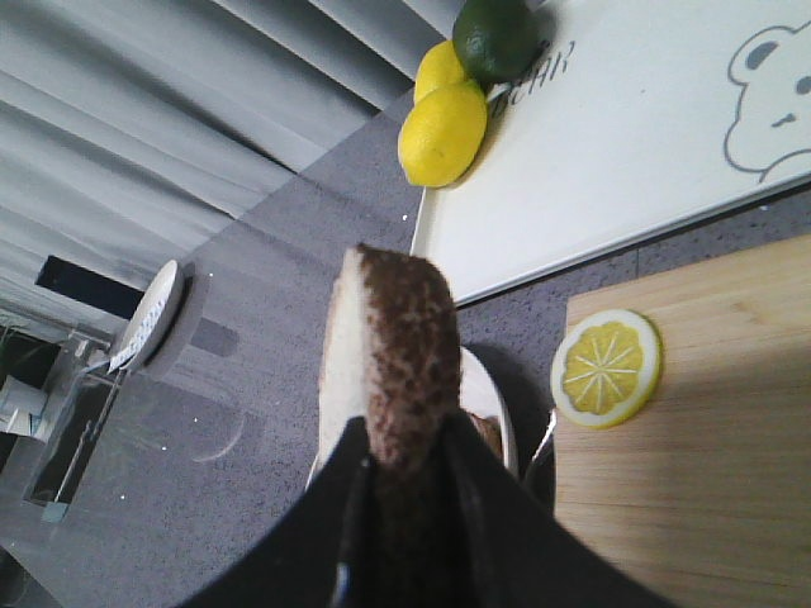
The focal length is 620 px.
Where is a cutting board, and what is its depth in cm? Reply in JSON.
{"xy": [688, 494], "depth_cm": 24.3}
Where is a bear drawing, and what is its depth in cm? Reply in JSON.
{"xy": [767, 142], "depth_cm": 29.9}
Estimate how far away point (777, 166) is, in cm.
28.9
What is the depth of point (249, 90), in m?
0.763
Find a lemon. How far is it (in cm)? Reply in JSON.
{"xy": [606, 364], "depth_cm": 29.5}
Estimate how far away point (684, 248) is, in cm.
31.4
